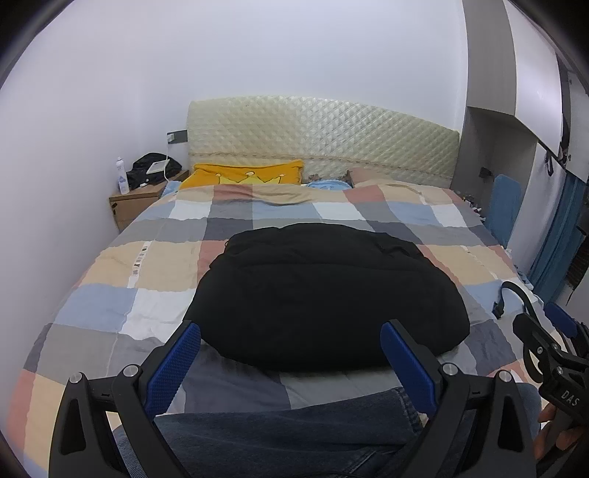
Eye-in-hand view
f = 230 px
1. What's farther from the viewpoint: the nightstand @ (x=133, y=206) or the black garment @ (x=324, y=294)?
the nightstand
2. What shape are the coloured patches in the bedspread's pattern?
Rectangles and squares
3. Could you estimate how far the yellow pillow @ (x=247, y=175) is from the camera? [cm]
108.6 cm
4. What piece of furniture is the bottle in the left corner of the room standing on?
The bottle is standing on a small wooden nightstand.
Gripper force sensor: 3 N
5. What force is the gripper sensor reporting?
3 N
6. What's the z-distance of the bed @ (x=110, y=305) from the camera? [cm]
43.3 cm
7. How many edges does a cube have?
A cube has twelve edges.
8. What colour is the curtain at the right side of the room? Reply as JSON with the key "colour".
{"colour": "blue"}
